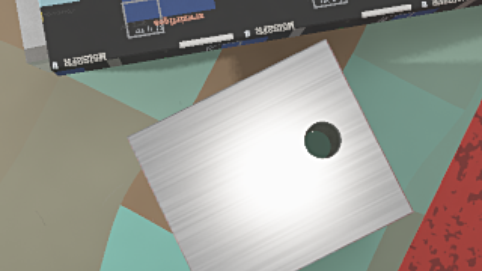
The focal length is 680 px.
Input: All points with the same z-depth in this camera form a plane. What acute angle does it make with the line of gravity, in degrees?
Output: 85
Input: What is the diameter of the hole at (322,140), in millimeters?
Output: 13
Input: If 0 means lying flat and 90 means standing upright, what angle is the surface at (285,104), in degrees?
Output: 0
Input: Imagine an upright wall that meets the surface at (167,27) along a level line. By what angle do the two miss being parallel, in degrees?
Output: 81
